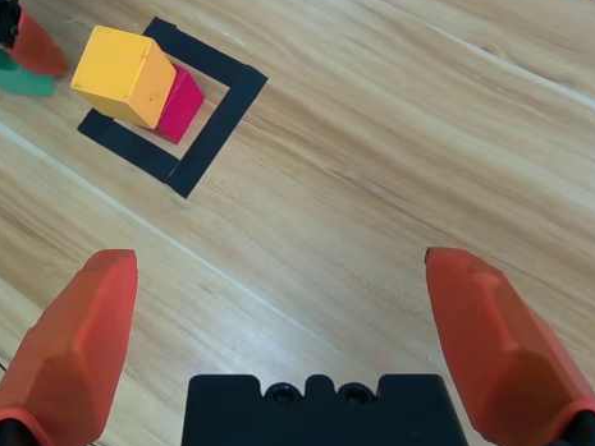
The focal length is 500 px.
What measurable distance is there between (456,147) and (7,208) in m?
0.32

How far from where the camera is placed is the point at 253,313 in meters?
0.32

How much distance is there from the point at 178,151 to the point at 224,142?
33 millimetres

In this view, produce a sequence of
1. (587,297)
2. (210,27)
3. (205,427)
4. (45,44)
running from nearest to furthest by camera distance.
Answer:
(205,427) < (587,297) < (45,44) < (210,27)

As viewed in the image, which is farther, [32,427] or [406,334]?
[406,334]

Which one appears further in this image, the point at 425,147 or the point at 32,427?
the point at 425,147

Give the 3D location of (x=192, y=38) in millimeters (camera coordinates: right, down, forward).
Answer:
(-77, -134, 364)

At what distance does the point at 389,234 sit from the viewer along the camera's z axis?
12.76 inches

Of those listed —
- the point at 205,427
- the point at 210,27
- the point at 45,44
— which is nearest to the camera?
the point at 205,427

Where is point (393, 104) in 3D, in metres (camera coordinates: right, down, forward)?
(0.063, -0.079, 0.341)

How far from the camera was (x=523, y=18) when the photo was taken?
13.54 inches

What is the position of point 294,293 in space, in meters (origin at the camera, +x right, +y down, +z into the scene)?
(-0.002, 0.045, 0.322)

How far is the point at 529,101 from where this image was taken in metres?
0.33

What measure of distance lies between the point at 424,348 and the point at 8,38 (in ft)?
1.02

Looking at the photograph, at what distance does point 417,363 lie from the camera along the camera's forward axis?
12.11 inches

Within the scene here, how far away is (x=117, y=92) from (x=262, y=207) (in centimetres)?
11.7

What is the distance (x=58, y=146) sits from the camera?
357mm

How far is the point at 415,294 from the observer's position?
31.6 cm

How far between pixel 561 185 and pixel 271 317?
198mm

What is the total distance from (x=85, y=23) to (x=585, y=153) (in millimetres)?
361

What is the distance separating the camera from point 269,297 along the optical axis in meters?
0.32

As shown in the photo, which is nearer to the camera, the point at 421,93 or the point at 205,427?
the point at 205,427

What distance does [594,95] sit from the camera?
33.0 centimetres
